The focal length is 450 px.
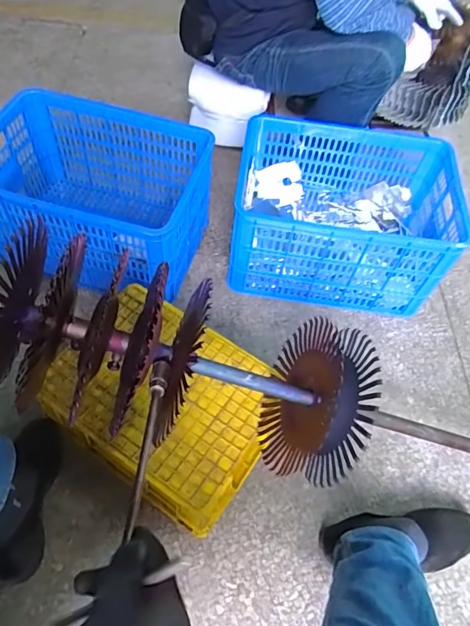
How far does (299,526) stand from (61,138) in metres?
0.976

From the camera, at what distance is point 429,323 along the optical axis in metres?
1.011

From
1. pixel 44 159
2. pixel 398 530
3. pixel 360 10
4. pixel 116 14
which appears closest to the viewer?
pixel 398 530

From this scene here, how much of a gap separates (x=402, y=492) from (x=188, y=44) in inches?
42.11

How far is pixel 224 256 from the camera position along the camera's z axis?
1087 mm

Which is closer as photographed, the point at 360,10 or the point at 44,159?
the point at 360,10

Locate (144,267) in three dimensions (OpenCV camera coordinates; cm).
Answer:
(-18.2, -9.1, 90.8)

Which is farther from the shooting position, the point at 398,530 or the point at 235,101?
the point at 235,101

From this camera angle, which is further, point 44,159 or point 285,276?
point 44,159

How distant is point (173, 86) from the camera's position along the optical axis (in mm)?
1351

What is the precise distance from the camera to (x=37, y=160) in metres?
1.098

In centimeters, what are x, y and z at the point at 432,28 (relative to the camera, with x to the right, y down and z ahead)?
(44.3, -63.9, 105.3)

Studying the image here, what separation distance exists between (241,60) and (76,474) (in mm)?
931

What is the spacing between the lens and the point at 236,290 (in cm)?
103.3

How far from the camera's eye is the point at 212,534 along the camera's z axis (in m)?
0.772

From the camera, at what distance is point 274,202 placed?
105.3 centimetres

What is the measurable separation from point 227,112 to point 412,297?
0.632 meters

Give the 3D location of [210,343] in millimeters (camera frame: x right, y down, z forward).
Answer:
(-44, 55, 822)

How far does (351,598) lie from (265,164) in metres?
0.869

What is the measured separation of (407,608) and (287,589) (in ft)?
0.837

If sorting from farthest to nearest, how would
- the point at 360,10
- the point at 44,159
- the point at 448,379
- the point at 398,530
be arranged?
the point at 44,159 > the point at 448,379 > the point at 360,10 > the point at 398,530

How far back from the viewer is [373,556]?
2.053 ft

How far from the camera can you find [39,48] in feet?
4.622
